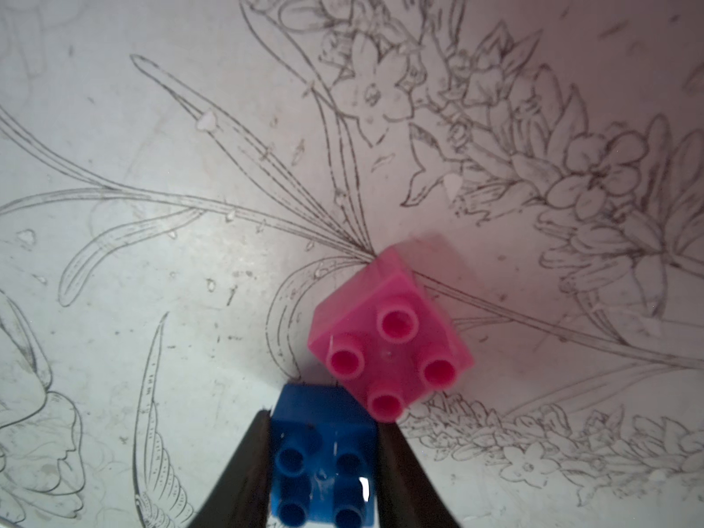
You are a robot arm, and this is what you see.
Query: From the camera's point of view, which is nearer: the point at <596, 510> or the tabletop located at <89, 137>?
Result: the tabletop located at <89, 137>
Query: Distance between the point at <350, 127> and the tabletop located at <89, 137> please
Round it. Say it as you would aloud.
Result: eight centimetres
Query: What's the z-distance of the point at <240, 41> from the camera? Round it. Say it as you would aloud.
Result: seven centimetres
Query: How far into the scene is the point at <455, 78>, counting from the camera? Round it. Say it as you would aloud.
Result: eight centimetres
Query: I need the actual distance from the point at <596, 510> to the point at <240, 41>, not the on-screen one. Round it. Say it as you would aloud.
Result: nineteen centimetres
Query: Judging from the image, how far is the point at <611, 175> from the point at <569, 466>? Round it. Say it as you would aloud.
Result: ten centimetres
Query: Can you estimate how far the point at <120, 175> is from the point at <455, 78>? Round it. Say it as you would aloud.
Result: ten centimetres
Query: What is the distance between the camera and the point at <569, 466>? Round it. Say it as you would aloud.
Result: twelve centimetres
